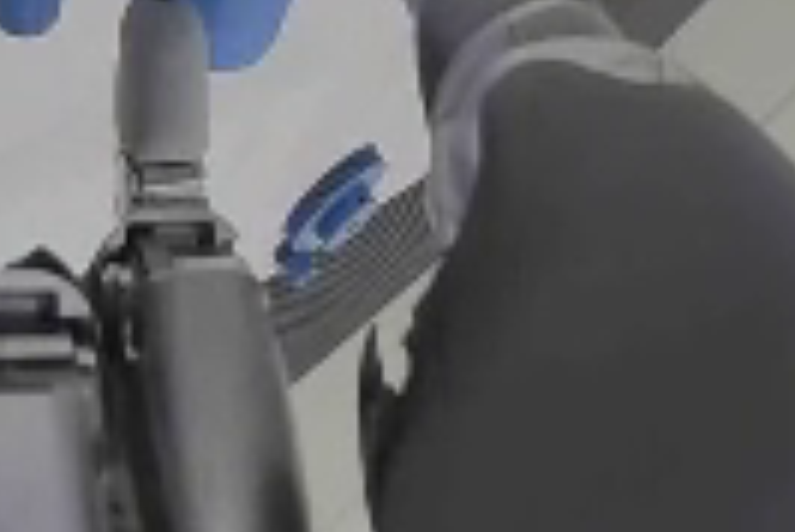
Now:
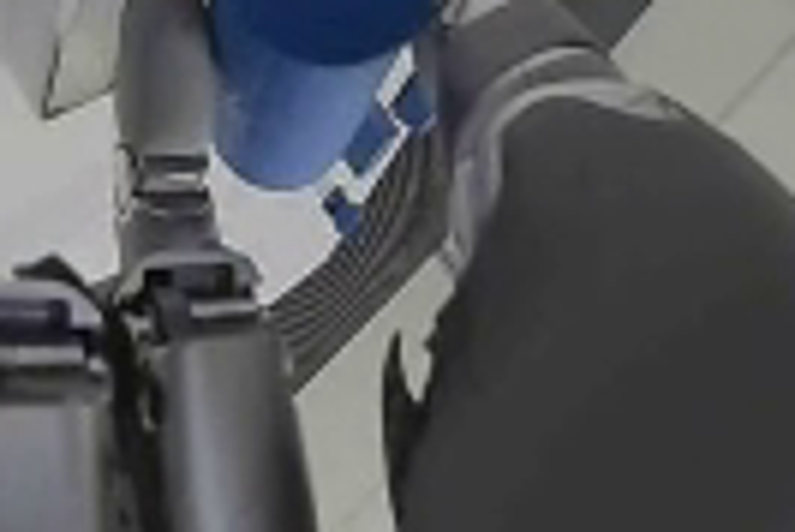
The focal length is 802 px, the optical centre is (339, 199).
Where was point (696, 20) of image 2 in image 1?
[765, 2]
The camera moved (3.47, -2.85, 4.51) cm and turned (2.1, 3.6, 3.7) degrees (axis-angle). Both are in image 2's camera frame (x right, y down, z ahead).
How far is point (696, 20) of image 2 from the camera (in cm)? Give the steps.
Same point in image 1: (765, 2)
Lens distortion: too large to triangulate
Depth: about 134.6 cm
